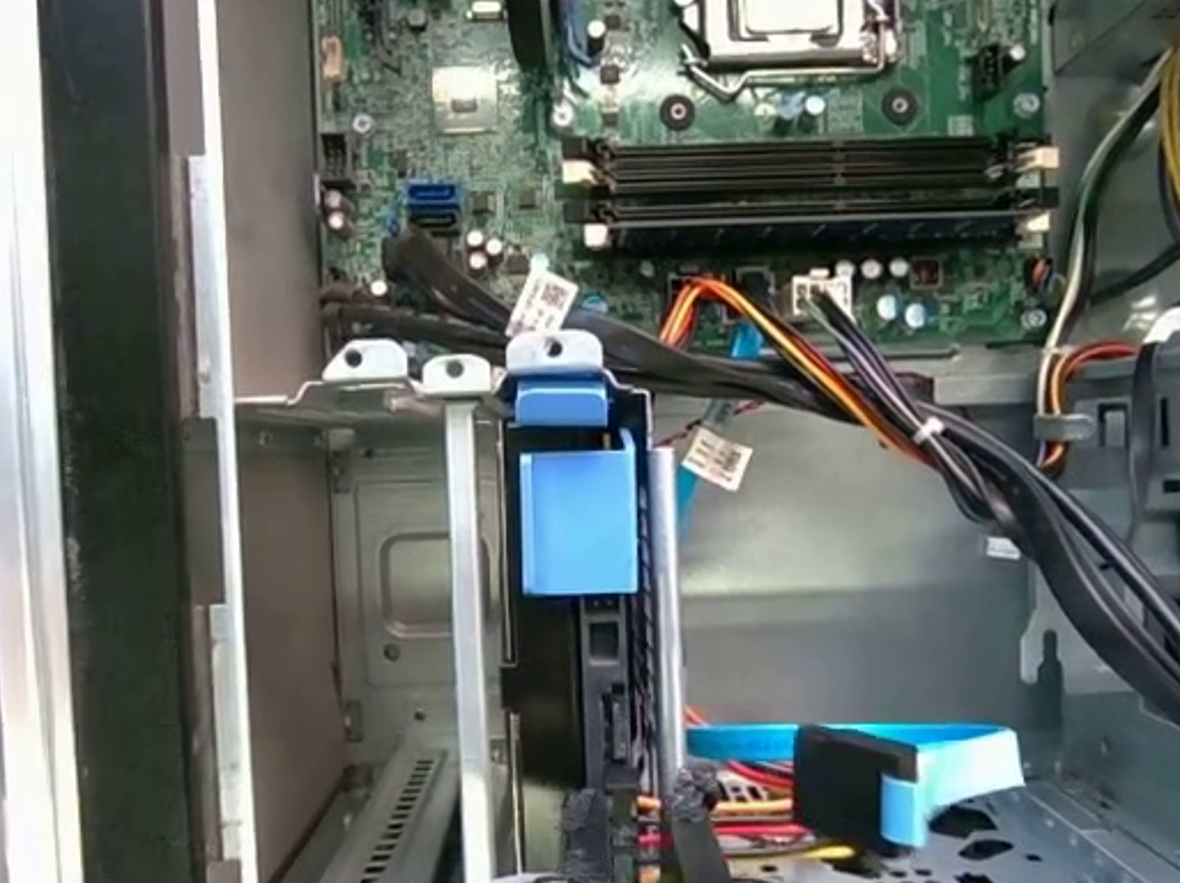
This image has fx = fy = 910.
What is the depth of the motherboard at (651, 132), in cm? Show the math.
True size ≈ 24.1 cm
Edges: (320, 132), (1043, 132)
Apparent size = 1043 - 320 = 723 px
Distance = focal length * true size / apparent size = 910 * 24.1 / 723 = 30.3 cm
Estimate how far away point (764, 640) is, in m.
0.328
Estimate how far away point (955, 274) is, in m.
0.309
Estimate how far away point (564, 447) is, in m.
0.169
